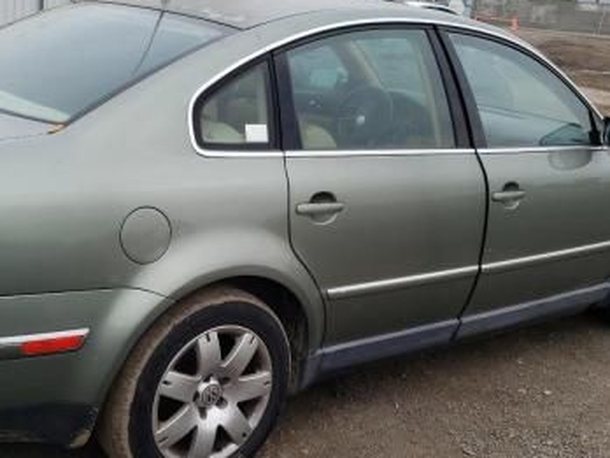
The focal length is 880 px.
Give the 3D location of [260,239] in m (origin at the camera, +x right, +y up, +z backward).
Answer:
(-0.15, -0.03, -2.85)

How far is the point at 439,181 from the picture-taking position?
3442 mm

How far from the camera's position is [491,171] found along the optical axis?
3645 mm

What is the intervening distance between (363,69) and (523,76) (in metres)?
1.04

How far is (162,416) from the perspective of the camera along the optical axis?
2799 mm

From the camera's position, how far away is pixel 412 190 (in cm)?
333

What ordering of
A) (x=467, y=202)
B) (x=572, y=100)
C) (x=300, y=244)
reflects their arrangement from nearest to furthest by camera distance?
1. (x=300, y=244)
2. (x=467, y=202)
3. (x=572, y=100)

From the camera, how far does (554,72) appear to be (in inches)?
167

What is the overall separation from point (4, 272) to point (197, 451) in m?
0.95

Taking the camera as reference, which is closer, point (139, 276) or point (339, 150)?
point (139, 276)

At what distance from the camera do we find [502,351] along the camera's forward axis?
450 cm

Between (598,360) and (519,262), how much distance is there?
1.01 metres

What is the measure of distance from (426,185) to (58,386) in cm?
160

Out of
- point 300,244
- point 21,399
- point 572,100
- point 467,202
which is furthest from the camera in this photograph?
point 572,100

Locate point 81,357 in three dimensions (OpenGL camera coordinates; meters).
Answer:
(-0.64, -0.37, -2.48)

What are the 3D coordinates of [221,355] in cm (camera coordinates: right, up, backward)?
(-27, -41, -285)

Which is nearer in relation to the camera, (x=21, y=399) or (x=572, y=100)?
(x=21, y=399)

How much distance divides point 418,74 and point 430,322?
99 cm

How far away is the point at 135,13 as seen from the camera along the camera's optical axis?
3.37 m

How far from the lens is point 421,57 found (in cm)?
358

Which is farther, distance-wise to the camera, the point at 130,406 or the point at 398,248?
the point at 398,248

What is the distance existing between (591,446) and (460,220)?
1067mm

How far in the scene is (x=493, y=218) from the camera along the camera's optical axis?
366 cm
